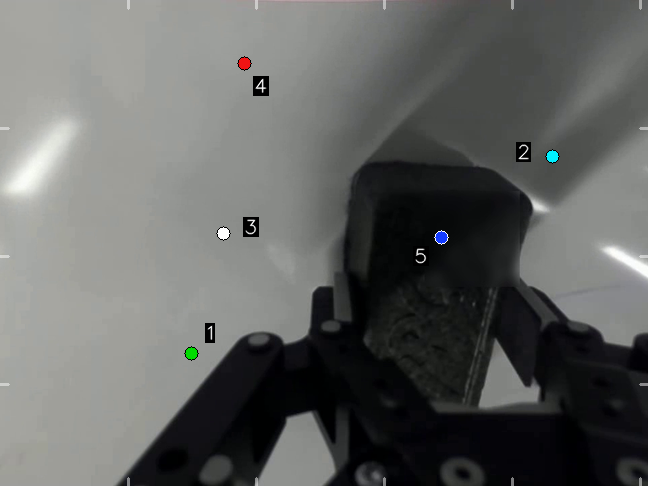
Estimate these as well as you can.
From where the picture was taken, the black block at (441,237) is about 14.0 centimetres away.
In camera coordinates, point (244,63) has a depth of 15.4 centimetres.
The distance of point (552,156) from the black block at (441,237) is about 7.0 centimetres.
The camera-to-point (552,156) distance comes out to 17.6 centimetres.
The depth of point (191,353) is 19.7 centimetres.
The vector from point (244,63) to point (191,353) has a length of 11.9 centimetres.
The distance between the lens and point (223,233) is 18.0 centimetres.
